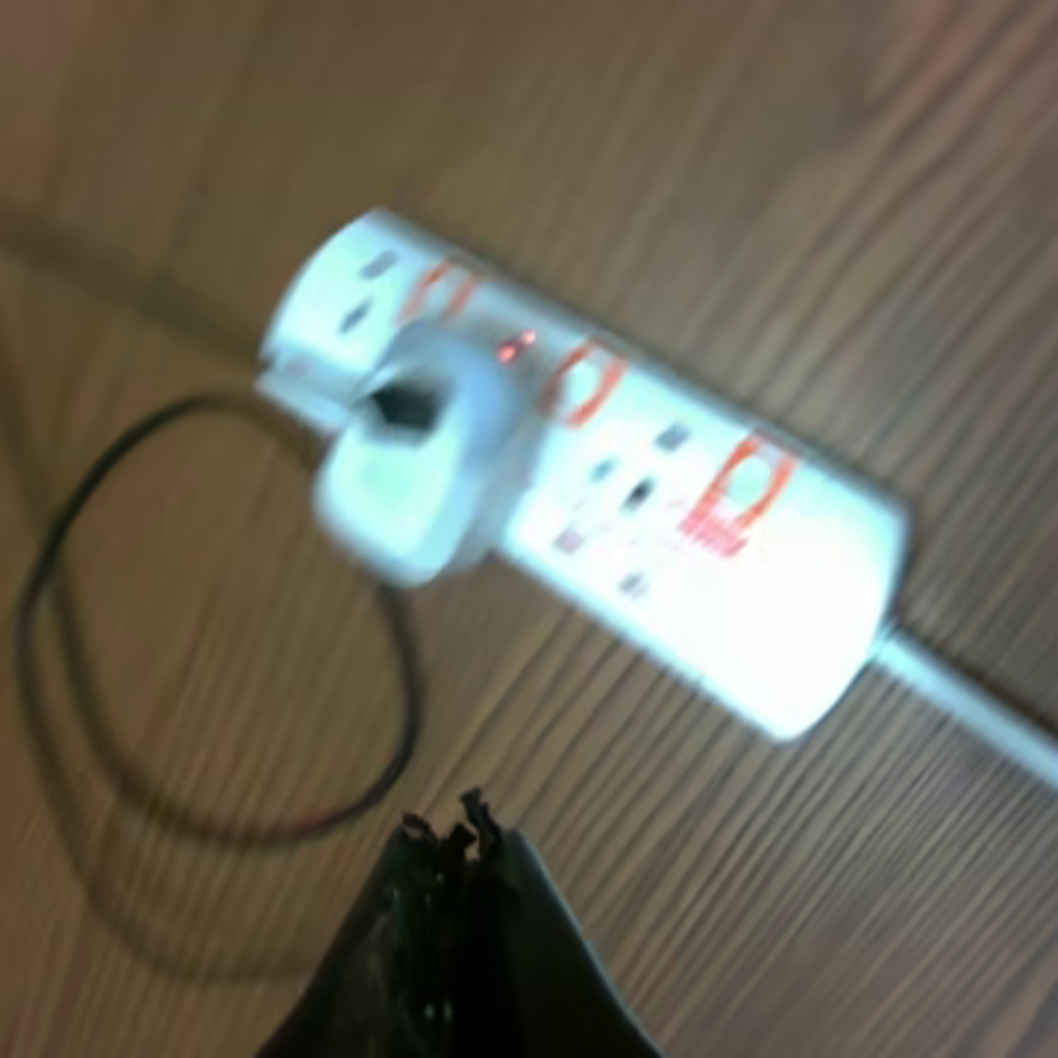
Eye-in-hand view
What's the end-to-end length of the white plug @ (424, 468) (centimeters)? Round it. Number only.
7
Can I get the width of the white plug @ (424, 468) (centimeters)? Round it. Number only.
5
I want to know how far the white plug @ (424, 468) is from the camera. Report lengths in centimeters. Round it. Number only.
25
